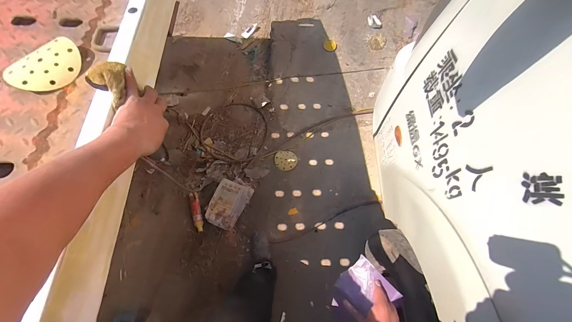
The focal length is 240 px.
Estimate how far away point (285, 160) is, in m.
1.537
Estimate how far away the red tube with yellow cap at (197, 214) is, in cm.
142.0
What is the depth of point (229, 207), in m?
1.348
